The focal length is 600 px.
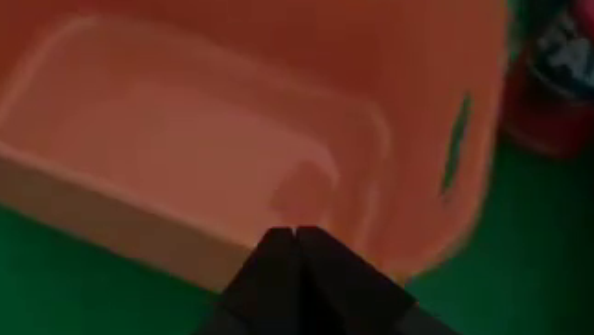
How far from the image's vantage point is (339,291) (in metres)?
0.080

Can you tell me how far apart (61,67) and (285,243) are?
31.6 cm

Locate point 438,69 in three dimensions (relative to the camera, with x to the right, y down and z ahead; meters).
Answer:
(0.071, -0.050, 0.314)

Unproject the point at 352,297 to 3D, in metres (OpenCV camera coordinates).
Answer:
(0.007, 0.017, 0.078)

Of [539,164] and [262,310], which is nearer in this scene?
[262,310]

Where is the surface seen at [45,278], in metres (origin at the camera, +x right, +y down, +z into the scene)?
(-0.133, 0.059, 0.302)

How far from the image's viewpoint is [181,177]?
340 millimetres

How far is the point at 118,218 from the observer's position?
0.796ft

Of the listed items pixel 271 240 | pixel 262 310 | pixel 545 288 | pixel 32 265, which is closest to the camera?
pixel 262 310

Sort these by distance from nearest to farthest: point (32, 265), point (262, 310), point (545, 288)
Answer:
point (262, 310) → point (32, 265) → point (545, 288)

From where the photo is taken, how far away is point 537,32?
25.5cm

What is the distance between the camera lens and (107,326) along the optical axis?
0.295 meters

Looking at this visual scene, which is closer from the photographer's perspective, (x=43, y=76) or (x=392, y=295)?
(x=392, y=295)

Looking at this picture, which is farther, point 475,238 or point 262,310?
point 475,238

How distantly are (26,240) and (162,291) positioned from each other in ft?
0.264

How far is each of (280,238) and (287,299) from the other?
2.4 cm

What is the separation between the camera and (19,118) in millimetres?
344

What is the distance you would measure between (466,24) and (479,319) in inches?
6.05

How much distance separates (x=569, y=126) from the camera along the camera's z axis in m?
0.349

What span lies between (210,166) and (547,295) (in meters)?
0.199

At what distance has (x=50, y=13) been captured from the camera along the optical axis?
360mm

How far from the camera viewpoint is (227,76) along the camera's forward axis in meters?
0.377

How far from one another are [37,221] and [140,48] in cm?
13.1
